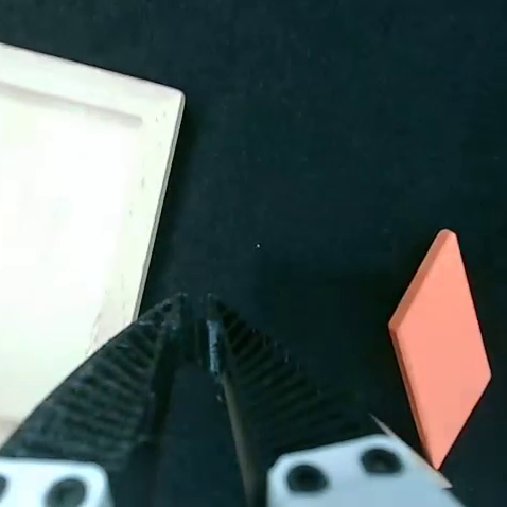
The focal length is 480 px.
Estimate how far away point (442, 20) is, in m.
0.147
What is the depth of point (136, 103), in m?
0.144
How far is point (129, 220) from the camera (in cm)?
15.0
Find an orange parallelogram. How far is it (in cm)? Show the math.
Pixel: (441, 349)
Endpoints: (397, 359), (482, 337)
Size in pixels = sqrt((482 - 397)^2 + (359 - 337)^2) = 88 px
Physical size: about 2.6 cm
Distance = focal length * physical size / size in pixels = 480 * 2.6 / 88 = 14.2 cm
